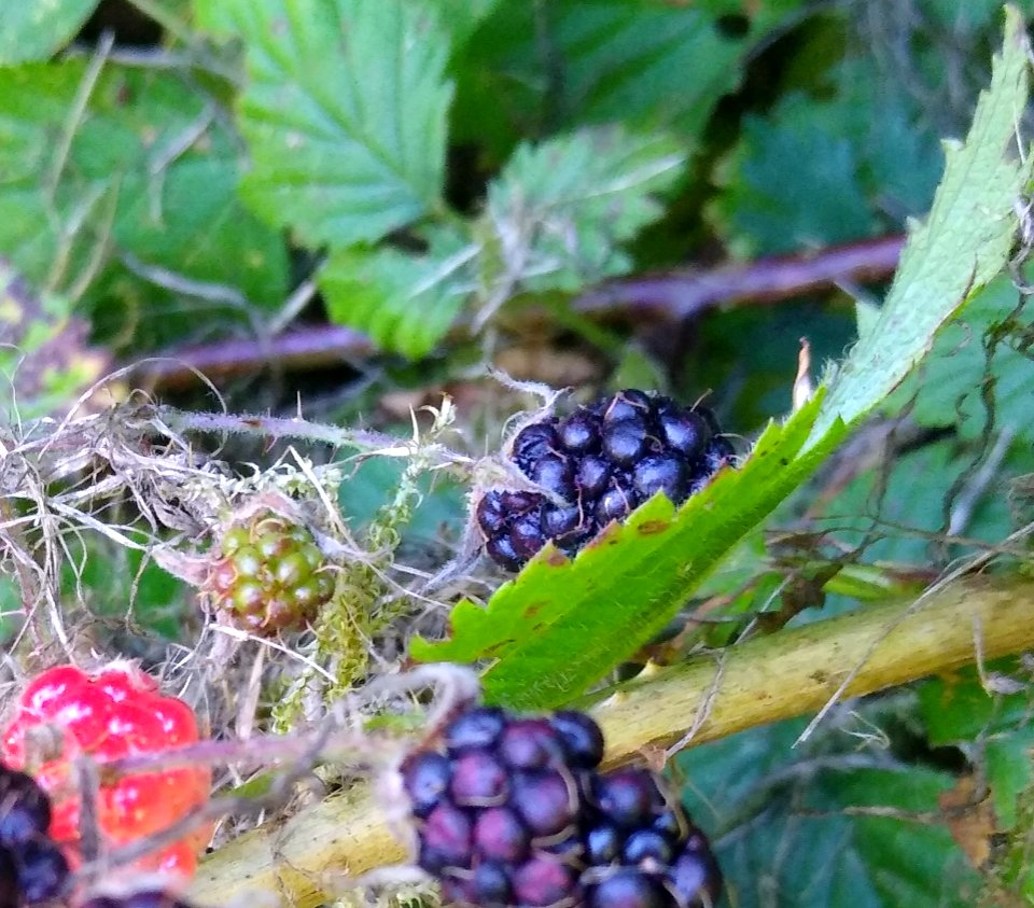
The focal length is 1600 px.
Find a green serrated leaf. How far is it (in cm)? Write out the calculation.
Pixel: (617, 581)
Endpoints: (485, 674), (837, 432)
Span in pixels = √((837 − 485)² + (674 − 432)²) = 427 px
Actual span ≈ 3.3 cm
Depth = focal length × actual span / span in pixels = 1600 × 3.3 / 427 = 12.4 cm
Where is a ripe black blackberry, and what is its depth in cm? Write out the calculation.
Pixel: (599, 471)
Endpoints: (480, 527), (713, 417)
Span in pixels = √((713 − 480)² + (527 − 417)²) = 258 px
Actual span ≈ 2.1 cm
Depth = focal length × actual span / span in pixels = 1600 × 2.1 / 258 = 13.0 cm
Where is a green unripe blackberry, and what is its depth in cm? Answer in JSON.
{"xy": [269, 576], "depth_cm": 13.0}
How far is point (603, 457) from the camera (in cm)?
13.1
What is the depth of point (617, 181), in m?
0.181
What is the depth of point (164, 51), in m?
0.194
